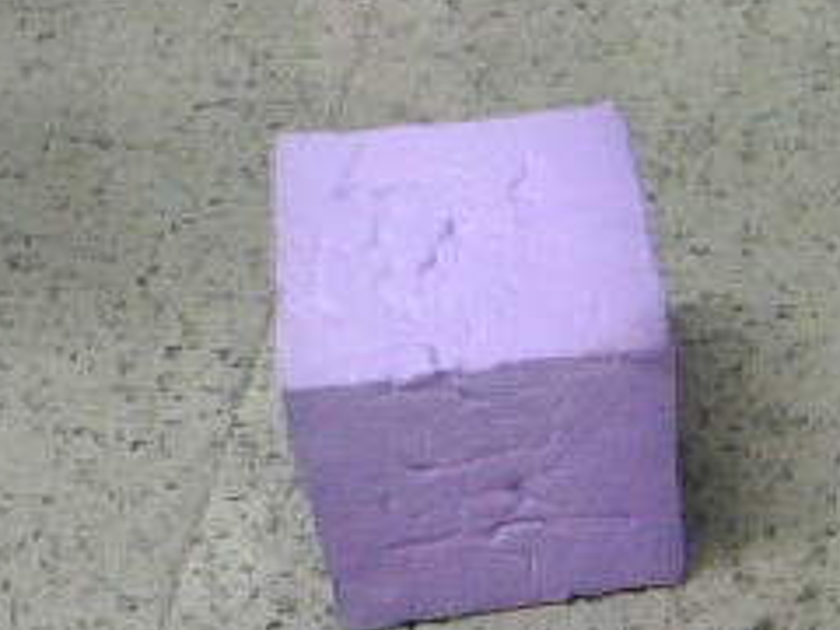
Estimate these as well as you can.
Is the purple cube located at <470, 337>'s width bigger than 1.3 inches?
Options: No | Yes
Yes

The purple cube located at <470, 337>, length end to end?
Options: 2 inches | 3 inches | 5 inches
3 inches

